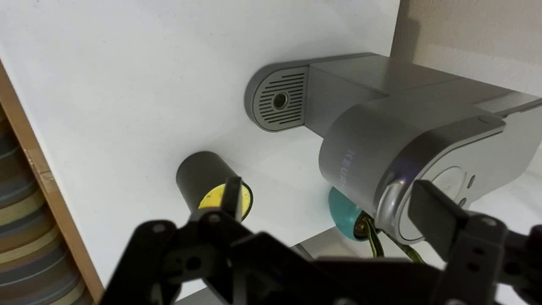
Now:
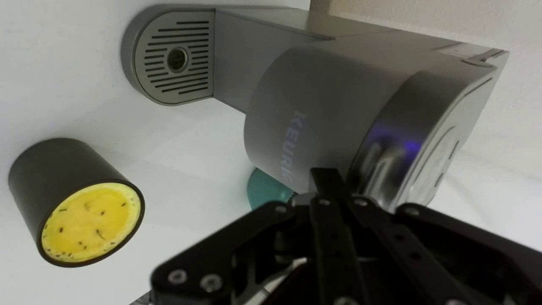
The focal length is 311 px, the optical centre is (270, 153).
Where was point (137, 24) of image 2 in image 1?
[256, 79]
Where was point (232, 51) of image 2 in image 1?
[319, 94]
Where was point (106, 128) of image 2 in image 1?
[231, 146]
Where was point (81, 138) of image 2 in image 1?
[216, 152]
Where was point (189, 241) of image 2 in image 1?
[279, 234]
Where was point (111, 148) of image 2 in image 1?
[233, 159]
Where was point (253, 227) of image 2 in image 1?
on the gripper
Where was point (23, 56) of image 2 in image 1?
[193, 103]
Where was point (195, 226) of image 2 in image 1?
[284, 223]
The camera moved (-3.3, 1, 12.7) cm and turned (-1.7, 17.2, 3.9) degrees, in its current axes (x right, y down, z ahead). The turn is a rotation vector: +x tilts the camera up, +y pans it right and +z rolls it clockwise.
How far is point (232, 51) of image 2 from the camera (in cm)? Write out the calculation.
Same point in image 1: (319, 94)
Lens distortion: small
Without the rotation = (319, 94) rotated by (1.7, -17.2, -3.9) degrees = (221, 84)
Disparity in y = 84 - 51 = 33 px
Pixels from centre = 84 - 153 = -69 px
Depth = (focal length × move down - pixels from centre × move ahead) / disparity = (311 × 1 - (-69) × 12.7) / 33 = (311 - (-876.3)) / 33 = 1187.3 / 33 = 36.0 cm
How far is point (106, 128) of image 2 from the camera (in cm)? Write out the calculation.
Same point in image 1: (231, 146)
Lens distortion: small
Without the rotation = (231, 146) rotated by (1.7, -17.2, -3.9) degrees = (128, 142)
Disparity in x = 128 - 106 = 22 px
Pixels from centre = 128 - 270 = -142 px
Depth = (focal length × move right - pixels from centre × move ahead) / disparity = (311 × (-3.3) - (-142) × 12.7) / 22 = (-1026.3 - (-1803.4)) / 22 = 777.1 / 22 = 35.3 cm
